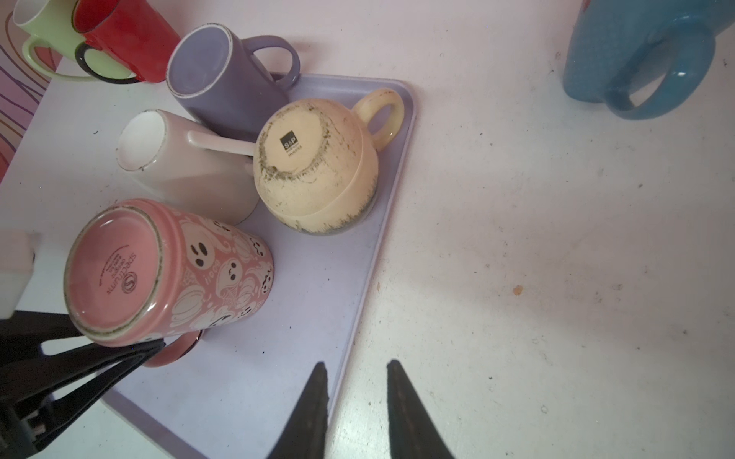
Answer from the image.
Question: Which way, left or right, is the wrong direction to pan the camera to centre the blue mug at [636, 40]?
Answer: left

Question: If the picture were mirrored horizontally, on which side of the pink mug at [164, 273] would the blue mug at [636, 40] show up, left or right?
Answer: left

Question: With pixel x increasing to the right, is the tray at [210, 405]'s x-coordinate minus the image centre's x negative or positive?
Answer: negative

Question: Would a gripper moving from the handle at [381, 98] to the purple mug at [220, 82] need to go rightward in the frame?
Answer: no

Question: A sideways reach starts at the handle at [381, 98] and ends at the pink mug at [164, 273]. Which image direction is that, left or right?
Answer: left

Question: Once the picture is rotated 180 degrees, which would have the smaller top-origin y pixel value, the pink mug at [164, 273] or the blue mug at [636, 40]?
Answer: the pink mug

